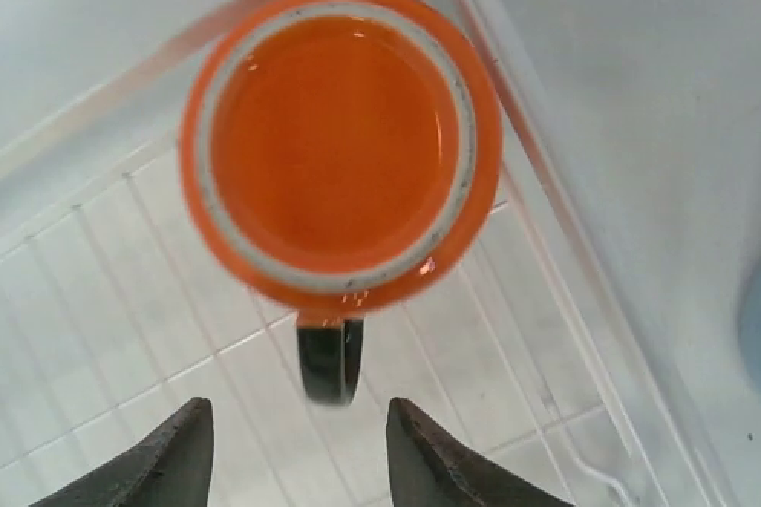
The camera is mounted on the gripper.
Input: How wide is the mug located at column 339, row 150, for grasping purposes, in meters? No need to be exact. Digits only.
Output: 0.08
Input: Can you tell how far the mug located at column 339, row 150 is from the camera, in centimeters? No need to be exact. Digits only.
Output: 15
